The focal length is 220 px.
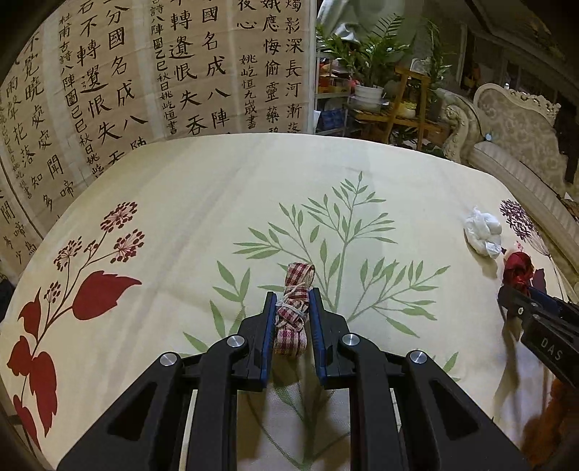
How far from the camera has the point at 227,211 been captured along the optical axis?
0.653 feet

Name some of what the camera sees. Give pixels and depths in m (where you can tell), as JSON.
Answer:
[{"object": "red cloth", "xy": [518, 268]}, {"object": "floral tablecloth", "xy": [203, 203], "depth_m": 0.208}, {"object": "tissue wad", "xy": [483, 232]}]

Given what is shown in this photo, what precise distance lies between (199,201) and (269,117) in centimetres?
73.2

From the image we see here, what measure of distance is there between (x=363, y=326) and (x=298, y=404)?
0.201 feet

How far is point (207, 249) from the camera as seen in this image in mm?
168

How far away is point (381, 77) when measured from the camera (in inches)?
35.08

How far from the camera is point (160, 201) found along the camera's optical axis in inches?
8.43

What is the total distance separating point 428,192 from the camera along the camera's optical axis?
0.227 meters

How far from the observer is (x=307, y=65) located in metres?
0.682

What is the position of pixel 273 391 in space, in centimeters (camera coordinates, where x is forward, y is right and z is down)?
(10.0, -1.0, 7.9)

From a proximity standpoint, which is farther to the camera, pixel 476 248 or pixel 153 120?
pixel 153 120

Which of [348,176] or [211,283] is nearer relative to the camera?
[211,283]

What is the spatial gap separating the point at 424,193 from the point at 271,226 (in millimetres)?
183

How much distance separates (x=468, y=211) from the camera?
0.207 meters

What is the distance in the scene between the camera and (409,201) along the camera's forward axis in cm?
21.4

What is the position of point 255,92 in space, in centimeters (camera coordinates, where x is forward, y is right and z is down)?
(67.1, -13.6, -55.6)

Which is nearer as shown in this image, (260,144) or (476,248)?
(476,248)

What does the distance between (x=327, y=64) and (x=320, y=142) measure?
52.16 inches
